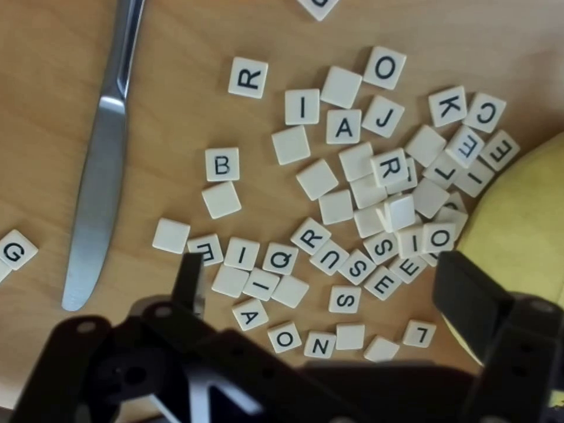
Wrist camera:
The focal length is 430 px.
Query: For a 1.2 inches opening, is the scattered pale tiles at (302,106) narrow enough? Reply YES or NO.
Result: YES
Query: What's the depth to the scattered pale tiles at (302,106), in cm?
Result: 24
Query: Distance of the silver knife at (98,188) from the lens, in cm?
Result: 25
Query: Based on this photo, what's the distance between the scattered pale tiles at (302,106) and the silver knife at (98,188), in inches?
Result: 5
